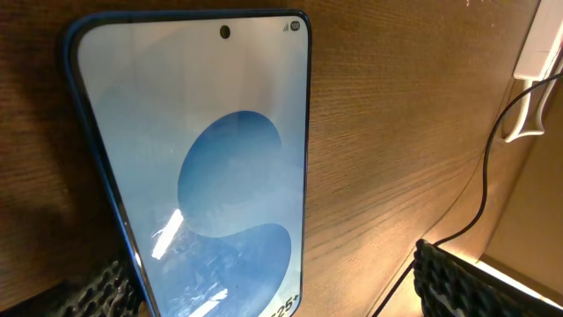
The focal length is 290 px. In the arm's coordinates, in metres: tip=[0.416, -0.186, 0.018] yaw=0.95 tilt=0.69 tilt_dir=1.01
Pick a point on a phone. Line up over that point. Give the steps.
Phone: pixel (188, 79)
Where the gripper would land: (241, 226)
Error right in the image: about -0.014 m
Error up in the image: about 0.058 m
Image right, in the arm's axes = (cos(yaw), sin(yaw)) = (cos(0.95), sin(0.95)) = (0.582, 0.813)
Image up, in the arm's axes = (-sin(yaw), cos(yaw)) = (-0.813, 0.582)
Move = error right * image right + error up * image up = -0.014 * (0.582, 0.813) + 0.058 * (-0.813, 0.582) = (-0.055, 0.022) m
Target = tip + move = (0.416, -0.186) + (-0.055, 0.022) = (0.361, -0.164) m
Distance to move = sqrt((-0.055)^2 + 0.022^2) = 0.059 m
Lined up before moving (within 0.02 m)? 0.059 >= 0.02, so no
